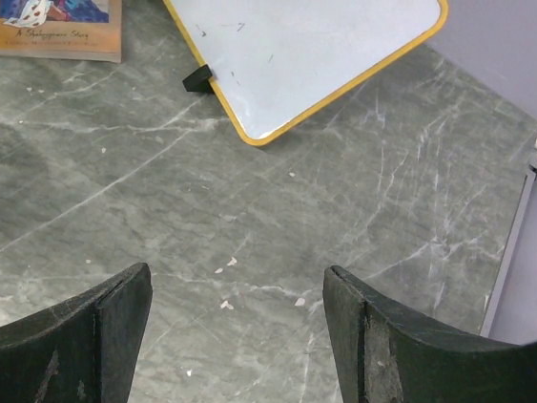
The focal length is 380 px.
(1) How far to the left or right of where the gripper is pointing is the white board seen at [280, 57] (centimeters)?
Solution: 3.0 to the right
(2) Tell me which way, left or right, the TCP should go for the small picture book.
Solution: left
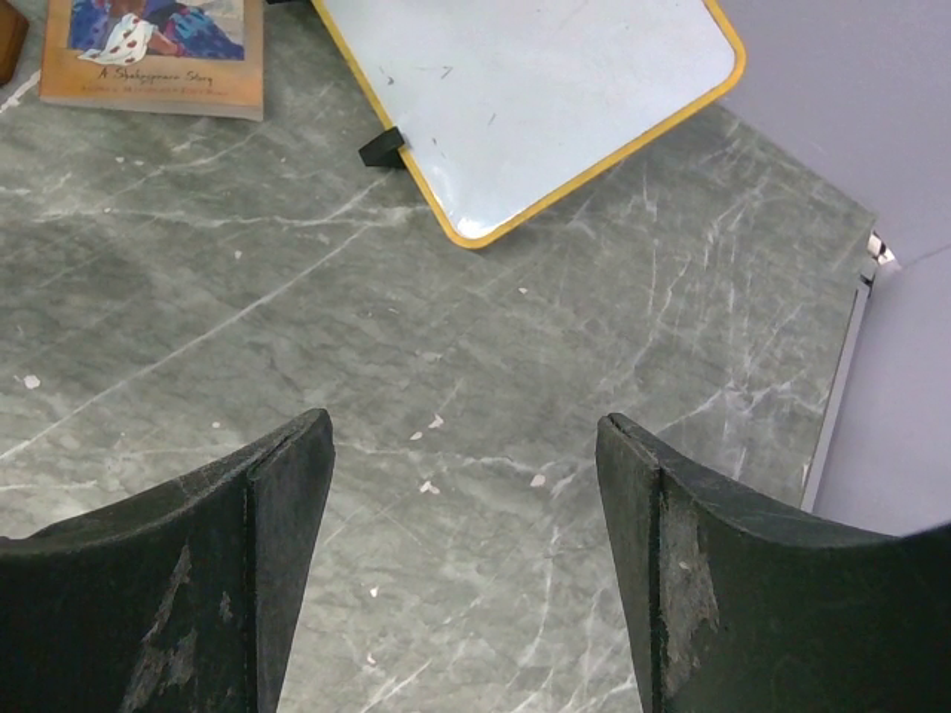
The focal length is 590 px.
(3) How far to the left or right of where the gripper is pointing is the small picture book seen at [134, 55] (centimeters)?
Solution: 22.6 to the left
(4) Tell me which way, left or right, the TCP should go for the white board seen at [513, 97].
Solution: right
